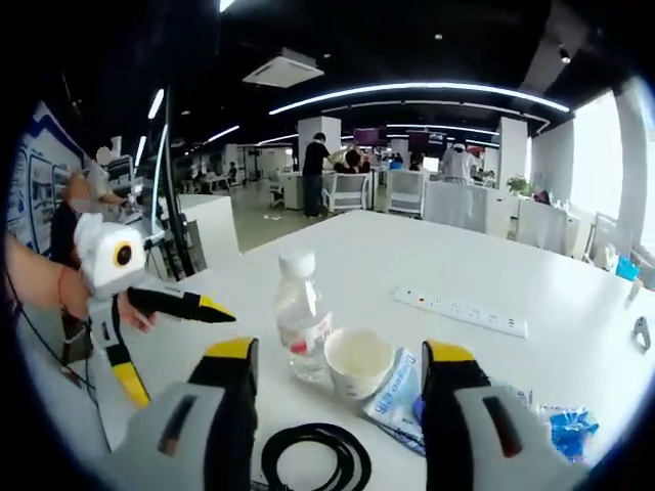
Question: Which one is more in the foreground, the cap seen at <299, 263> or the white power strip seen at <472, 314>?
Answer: the cap

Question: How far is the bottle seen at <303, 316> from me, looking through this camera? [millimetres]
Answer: 192 millimetres

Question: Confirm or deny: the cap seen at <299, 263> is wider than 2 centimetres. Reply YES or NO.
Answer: YES

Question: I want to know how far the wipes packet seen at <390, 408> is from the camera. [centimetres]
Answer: 19.0 centimetres

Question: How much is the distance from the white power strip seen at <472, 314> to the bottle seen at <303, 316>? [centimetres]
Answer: 33.0 centimetres

